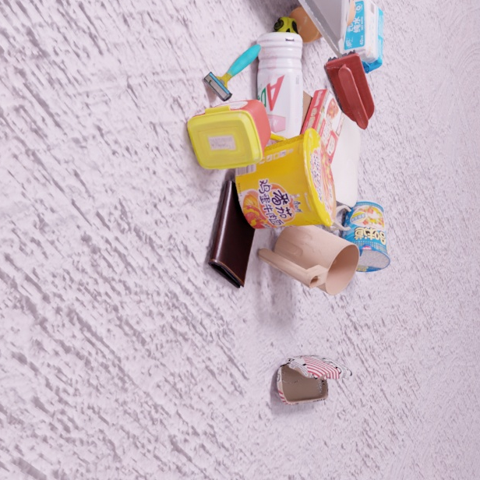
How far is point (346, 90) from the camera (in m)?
1.282
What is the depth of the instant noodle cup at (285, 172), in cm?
99.5
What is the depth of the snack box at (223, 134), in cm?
91.9
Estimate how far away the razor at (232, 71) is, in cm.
98.8
